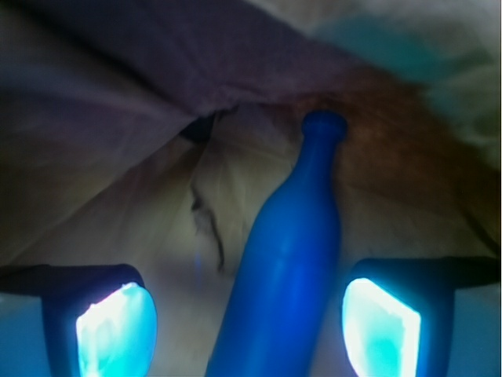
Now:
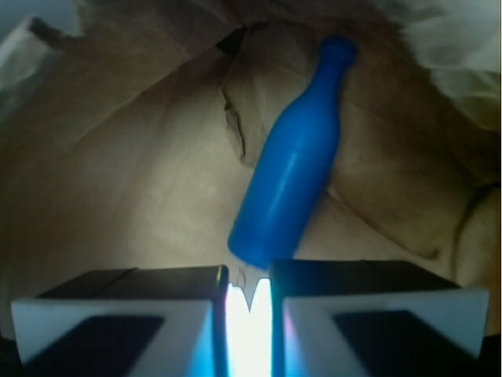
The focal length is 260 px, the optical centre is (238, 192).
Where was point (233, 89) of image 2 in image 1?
[205, 183]
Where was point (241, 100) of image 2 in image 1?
[215, 194]
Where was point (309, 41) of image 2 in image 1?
[287, 122]
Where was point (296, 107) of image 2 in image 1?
[281, 200]
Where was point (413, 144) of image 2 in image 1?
[432, 225]
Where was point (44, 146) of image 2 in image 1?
out of view
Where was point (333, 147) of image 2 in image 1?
[336, 247]
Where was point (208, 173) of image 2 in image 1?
[180, 286]
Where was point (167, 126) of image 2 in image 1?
[128, 231]
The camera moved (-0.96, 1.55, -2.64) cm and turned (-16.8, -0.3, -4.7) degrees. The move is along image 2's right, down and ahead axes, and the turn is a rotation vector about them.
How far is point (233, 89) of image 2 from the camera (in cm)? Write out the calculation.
Match in image 1: (205, 183)
Lens distortion: small
Without the rotation = (205, 183) rotated by (16.8, 0.3, 4.7) degrees = (209, 101)
Shift in x = 209 − 233 = -24 px
Pixels from centre = 209 − 238 = -29 px
Depth = (focal length × move right − pixels from centre × move ahead) / shift = (260 × (-0.96) − (-29) × (-2.64)) / (-24) = (-249.6 − 76.56) / (-24) = -326.16 / (-24) = 13.6 cm
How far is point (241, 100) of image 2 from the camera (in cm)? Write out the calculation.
Match in image 1: (215, 194)
Lens distortion: small
Without the rotation = (215, 194) rotated by (16.8, 0.3, 4.7) degrees = (219, 114)
Shift in x = 219 − 241 = -22 px
Pixels from centre = 219 − 238 = -19 px
Depth = (focal length × move right − pixels from centre × move ahead) / shift = (260 × (-0.96) − (-19) × (-2.64)) / (-22) = (-249.6 − 50.16) / (-22) = -299.76 / (-22) = 13.6 cm
